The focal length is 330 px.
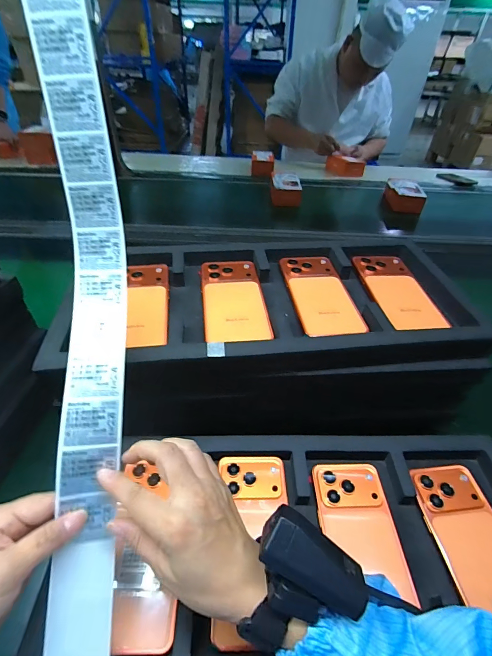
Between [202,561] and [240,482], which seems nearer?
[202,561]

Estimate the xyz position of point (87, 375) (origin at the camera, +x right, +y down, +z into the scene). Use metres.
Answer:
(-0.130, 0.039, 0.271)

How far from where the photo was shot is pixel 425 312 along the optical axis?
401mm

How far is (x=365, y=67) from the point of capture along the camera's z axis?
49.21 inches

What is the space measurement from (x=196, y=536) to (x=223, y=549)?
0.97 inches

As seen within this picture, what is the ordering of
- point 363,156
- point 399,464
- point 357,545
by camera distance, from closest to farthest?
1. point 357,545
2. point 399,464
3. point 363,156

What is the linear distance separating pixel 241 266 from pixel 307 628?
0.376m

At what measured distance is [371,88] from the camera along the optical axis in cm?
140.8

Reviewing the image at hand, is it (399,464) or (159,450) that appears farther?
(399,464)

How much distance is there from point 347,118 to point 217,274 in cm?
138.4

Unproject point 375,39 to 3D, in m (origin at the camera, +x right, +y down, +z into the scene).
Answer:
(0.463, -1.030, 1.178)

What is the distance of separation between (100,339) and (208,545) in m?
0.179

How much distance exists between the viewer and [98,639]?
0.242 m

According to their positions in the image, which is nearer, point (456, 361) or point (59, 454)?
point (59, 454)

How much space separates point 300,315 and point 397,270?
184mm

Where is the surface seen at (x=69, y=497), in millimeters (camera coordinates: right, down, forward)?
(-136, 130, 254)

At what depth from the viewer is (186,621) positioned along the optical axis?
275 mm

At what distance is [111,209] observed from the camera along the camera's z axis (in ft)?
0.939

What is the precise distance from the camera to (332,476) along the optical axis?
14.77 inches

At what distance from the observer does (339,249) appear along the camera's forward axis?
0.481 m

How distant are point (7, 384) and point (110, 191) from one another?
0.944ft

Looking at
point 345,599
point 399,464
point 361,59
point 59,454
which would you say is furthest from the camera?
point 361,59

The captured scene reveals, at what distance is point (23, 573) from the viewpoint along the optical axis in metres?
0.216
